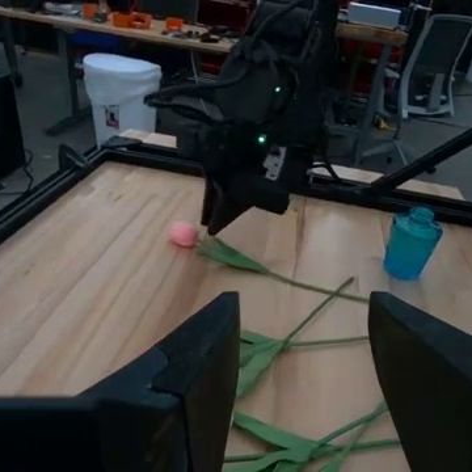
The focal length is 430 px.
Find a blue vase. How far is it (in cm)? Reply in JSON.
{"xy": [416, 230], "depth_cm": 57.2}
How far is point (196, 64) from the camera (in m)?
3.099
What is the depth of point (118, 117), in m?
2.523
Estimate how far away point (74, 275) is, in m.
0.522
